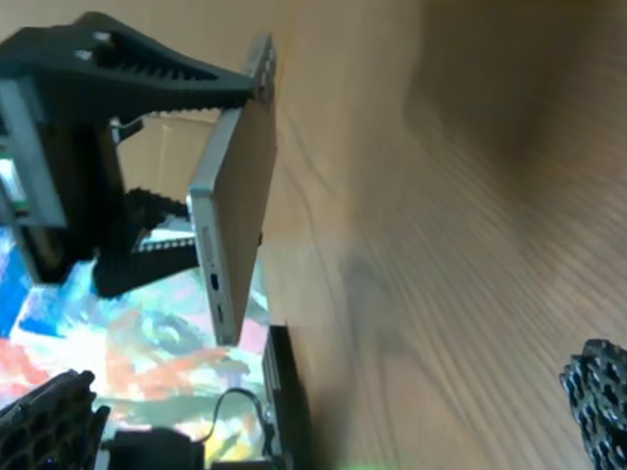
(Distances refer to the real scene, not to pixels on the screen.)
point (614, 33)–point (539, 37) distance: 3.8 centimetres.
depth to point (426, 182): 27.3 centimetres.
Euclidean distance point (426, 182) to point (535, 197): 9.2 centimetres.
